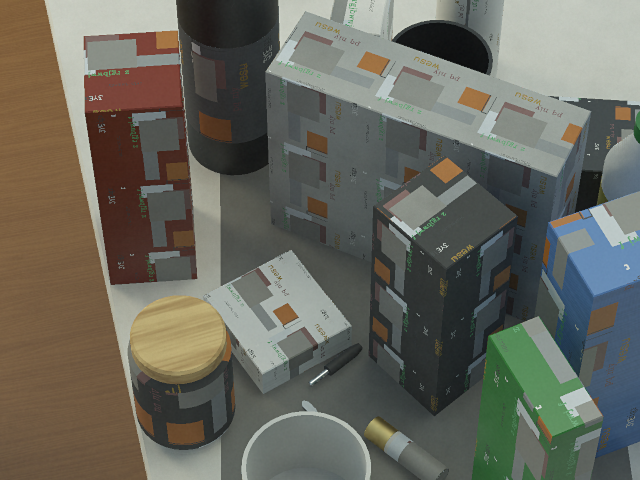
* **the plug @ x=338, y=362 distance from lens:** 148cm
* **the jar @ x=181, y=372 distance to camera:** 136cm
* **point x=550, y=80 or point x=411, y=457 nearer camera:** point x=411, y=457
* **3D distance between the jar @ x=181, y=372 and the box @ x=280, y=321:** 13cm
* **distance between point x=363, y=206 and the plug @ x=338, y=362:** 12cm
* **point x=350, y=111 depth estimate:** 141cm
* **Euclidean point x=272, y=354–point x=550, y=80:** 37cm
